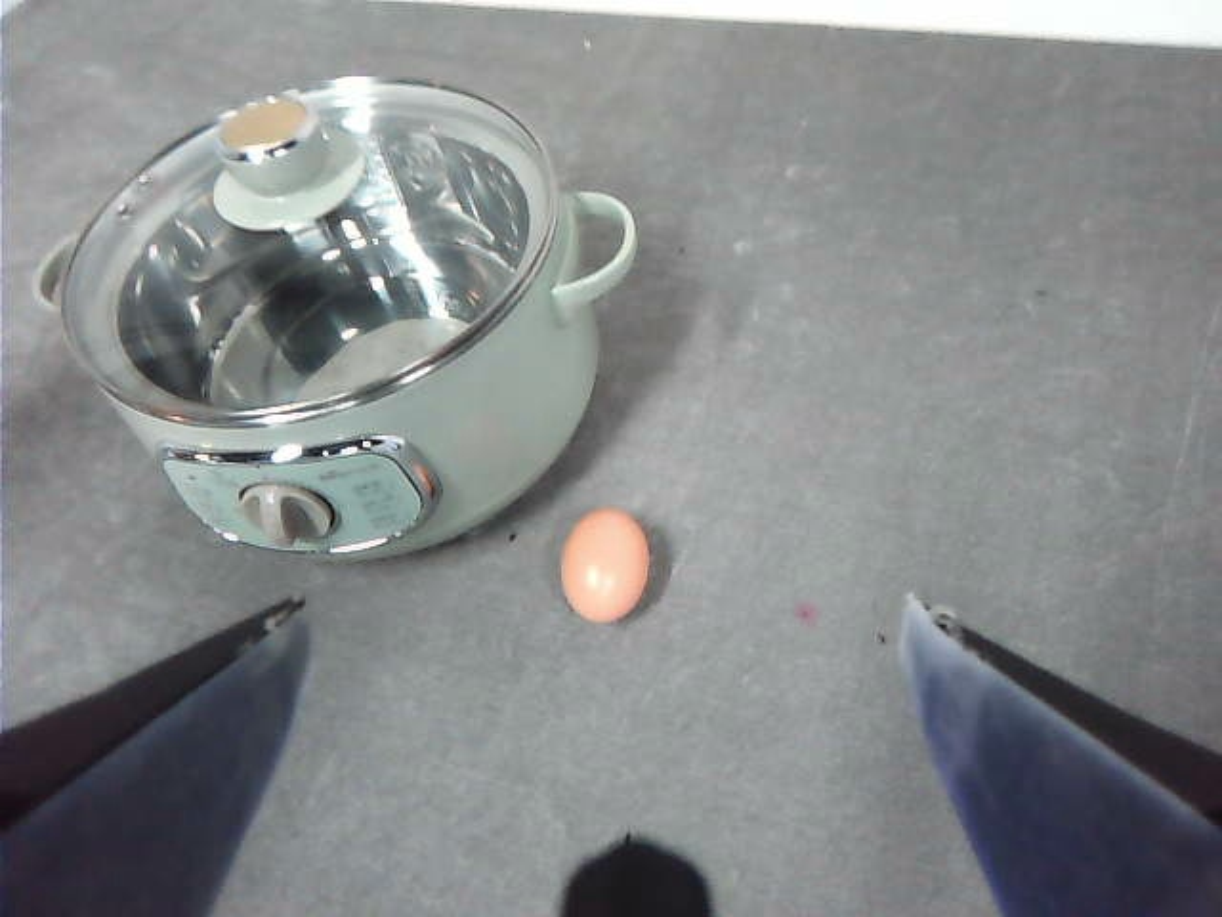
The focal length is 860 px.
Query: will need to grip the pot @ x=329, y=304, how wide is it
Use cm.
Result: 23 cm
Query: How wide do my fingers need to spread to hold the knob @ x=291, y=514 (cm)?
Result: 4 cm
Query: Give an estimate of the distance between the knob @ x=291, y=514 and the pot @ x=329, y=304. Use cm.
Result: 18 cm
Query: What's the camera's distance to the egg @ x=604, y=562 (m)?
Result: 0.41 m
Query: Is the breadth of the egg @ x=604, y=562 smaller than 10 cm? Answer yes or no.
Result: yes
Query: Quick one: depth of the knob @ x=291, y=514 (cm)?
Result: 38 cm
